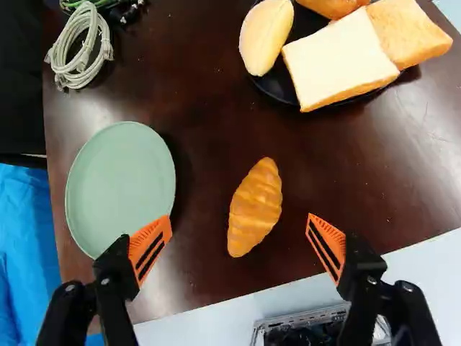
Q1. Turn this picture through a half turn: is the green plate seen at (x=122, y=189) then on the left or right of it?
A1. right

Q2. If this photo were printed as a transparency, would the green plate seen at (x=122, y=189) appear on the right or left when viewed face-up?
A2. left

